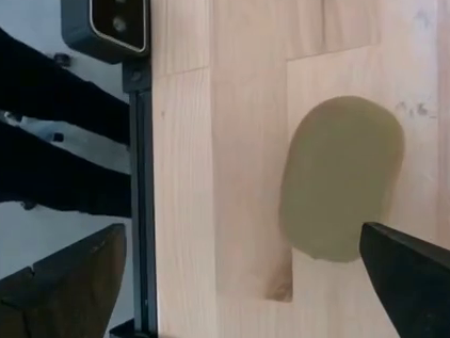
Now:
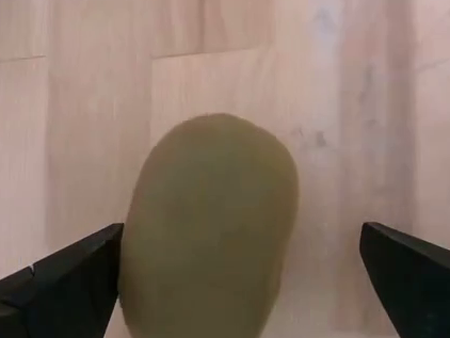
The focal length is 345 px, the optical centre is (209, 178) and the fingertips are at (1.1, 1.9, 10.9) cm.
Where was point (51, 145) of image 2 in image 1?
[215, 130]
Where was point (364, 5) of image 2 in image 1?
out of view
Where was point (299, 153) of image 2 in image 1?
[403, 120]
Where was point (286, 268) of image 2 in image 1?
[394, 208]
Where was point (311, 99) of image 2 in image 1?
[413, 79]
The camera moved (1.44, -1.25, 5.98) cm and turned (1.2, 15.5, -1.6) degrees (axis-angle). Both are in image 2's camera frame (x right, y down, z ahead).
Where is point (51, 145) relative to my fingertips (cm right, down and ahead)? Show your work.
Same point in image 1: (215, 130)
Lens distortion: small
With the camera's turn undone = (215, 130) rotated by (-1.2, -15.5, 1.6) degrees = (121, 135)
Parallax in x = 121 - 51 = 70 px
Pixels from centre = 121 - 209 = -88 px
Depth = (focal length · move right - pixels from centre · move ahead) / parallax = (345 · 1.44 - (-88) · 5.98) / 70 = (496.8 - (-526.24)) / 70 = 1023.04 / 70 = 14.6 cm
Right of the camera = (x - centre x) · depth / focal length = (51 - 209) · 14.6 / 345 = -6.7 cm
Down from the camera = (y - centre y) · depth / focal length = (145 - 178) · 14.6 / 345 = -1.4 cm
Offset = (right, down, depth) - fingertips = (-6.7, -1.4, 14.6) - (1.1, 1.9, 10.9) = (-7.8, -3.3, 3.7) cm
Between the fingers? no
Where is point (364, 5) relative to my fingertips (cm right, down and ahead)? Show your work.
Same point in image 1: out of view, so can't triangulate
Estimated depth ≈ 11.8 cm
Right of the camera = (x - centre x) · depth / focal length = (364 - 209) · 11.8 / 345 = 5.3 cm
Down from the camera = (y - centre y) · depth / focal length = (5 - 178) · 11.8 / 345 = -5.9 cm
Offset = (right, down, depth) - fingertips = (5.3, -5.9, 11.8) - (1.1, 1.9, 10.9) = (4.2, -7.8, 0.9) cm
Between the fingers? no
